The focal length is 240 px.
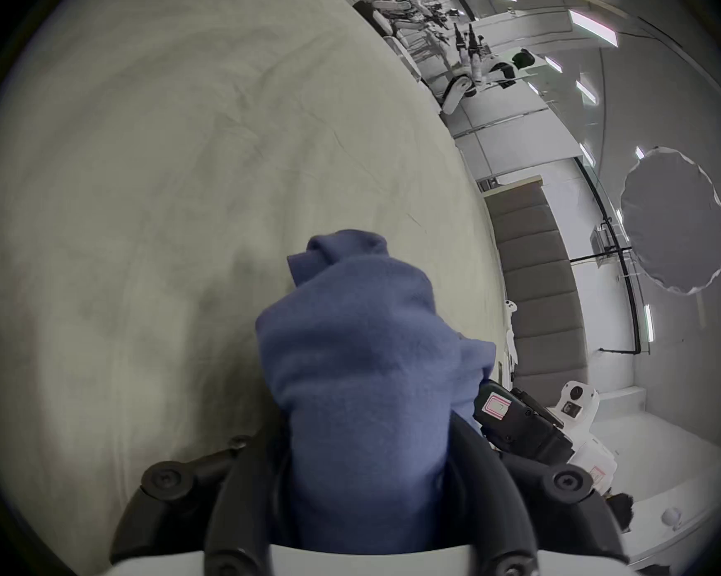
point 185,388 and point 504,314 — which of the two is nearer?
point 185,388

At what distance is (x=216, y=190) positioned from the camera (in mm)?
83

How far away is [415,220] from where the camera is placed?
0.798 ft

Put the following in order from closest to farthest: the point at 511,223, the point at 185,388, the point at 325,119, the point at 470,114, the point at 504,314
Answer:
the point at 185,388 < the point at 325,119 < the point at 504,314 < the point at 511,223 < the point at 470,114

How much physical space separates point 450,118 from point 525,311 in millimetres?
3646

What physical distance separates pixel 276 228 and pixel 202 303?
1.96 inches

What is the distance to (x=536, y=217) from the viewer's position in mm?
925

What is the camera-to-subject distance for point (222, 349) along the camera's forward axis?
0.075 metres

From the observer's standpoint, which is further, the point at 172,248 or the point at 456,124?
the point at 456,124

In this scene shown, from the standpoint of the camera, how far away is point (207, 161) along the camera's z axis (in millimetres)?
79

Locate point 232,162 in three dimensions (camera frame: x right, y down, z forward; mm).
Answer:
(-60, -58, 89)

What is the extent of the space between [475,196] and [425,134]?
528 millimetres

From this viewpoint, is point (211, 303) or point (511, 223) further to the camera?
point (511, 223)

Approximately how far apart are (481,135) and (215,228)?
12.026 feet

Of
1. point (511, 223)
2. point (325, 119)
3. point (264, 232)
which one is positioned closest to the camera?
point (264, 232)

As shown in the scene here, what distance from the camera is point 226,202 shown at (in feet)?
0.282

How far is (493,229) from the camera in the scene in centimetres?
108.2

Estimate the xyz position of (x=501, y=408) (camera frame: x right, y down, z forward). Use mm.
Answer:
(118, 103, 159)

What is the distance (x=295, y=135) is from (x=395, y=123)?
22.5 centimetres

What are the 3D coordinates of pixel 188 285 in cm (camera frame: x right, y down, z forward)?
(-6.1, -0.1, 7.0)

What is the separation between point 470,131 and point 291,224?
3762mm

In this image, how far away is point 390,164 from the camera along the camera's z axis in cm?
22.4

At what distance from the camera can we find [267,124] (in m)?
0.108
